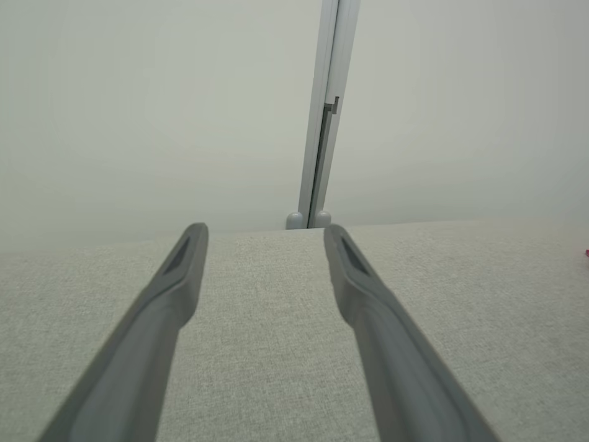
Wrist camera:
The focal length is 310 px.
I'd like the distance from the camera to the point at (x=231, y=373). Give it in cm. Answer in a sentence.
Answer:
The distance between the lens and the point at (x=231, y=373) is 21.3 centimeters.
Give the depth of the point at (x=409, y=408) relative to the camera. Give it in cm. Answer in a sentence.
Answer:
By my estimate, the point at (x=409, y=408) is 5.5 centimeters from the camera.
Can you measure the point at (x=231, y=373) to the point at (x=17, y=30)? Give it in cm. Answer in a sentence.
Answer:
The direct distance between the point at (x=231, y=373) and the point at (x=17, y=30) works out to 60.5 centimeters.
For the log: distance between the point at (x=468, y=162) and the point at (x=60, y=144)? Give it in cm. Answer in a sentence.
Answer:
The segment joining the point at (x=468, y=162) and the point at (x=60, y=144) has a length of 89.6 centimeters.
